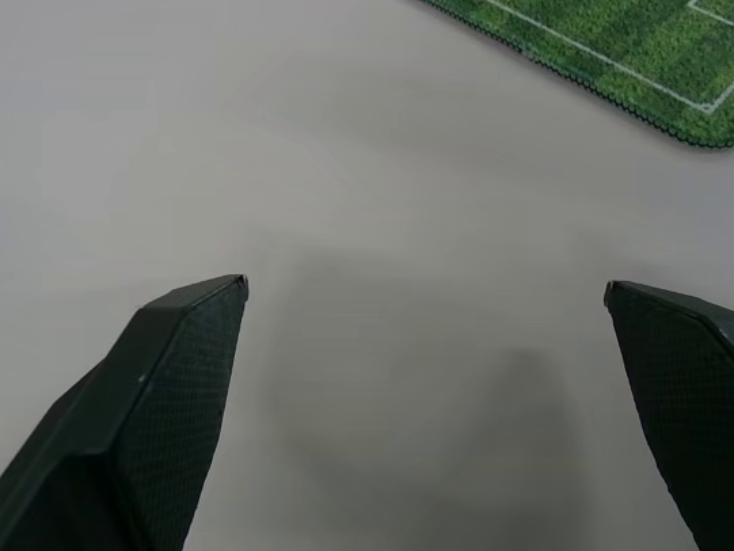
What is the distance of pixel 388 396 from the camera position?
0.109m

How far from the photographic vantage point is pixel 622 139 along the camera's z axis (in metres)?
0.143

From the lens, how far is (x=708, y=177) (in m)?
0.134

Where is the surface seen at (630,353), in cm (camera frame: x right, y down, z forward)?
(4.5, 1.3, 9.0)

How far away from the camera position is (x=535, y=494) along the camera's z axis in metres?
0.097

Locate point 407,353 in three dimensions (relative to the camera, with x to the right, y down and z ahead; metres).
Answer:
(0.008, 0.016, 0.113)

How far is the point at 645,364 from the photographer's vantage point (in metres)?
0.086

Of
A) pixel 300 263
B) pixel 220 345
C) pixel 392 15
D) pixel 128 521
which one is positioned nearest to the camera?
pixel 128 521

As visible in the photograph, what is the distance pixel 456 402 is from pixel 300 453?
32mm

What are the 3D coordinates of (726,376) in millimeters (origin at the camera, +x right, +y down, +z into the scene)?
(45, 13, 66)

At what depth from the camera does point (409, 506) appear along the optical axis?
0.099m

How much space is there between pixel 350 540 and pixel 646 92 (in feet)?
0.458

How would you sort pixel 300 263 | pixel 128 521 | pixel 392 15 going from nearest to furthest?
pixel 128 521 → pixel 300 263 → pixel 392 15

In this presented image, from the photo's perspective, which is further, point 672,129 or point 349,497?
point 672,129

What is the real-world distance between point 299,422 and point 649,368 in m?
0.064

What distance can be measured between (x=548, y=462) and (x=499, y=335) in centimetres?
2.7

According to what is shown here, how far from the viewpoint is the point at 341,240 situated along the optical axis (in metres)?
0.128

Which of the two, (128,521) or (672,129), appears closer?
(128,521)

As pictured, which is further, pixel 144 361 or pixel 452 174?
pixel 452 174

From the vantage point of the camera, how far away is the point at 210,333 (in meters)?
0.084

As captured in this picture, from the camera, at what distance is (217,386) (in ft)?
0.283

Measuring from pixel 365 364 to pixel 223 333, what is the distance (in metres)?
0.033
